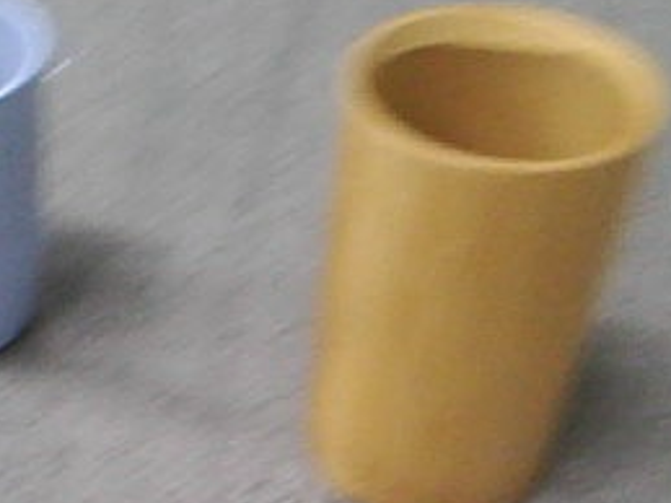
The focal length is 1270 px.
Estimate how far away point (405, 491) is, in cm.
38.0
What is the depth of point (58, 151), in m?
0.536
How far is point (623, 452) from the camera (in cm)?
41.3
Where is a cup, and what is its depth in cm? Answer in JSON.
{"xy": [501, 125], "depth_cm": 37.4}
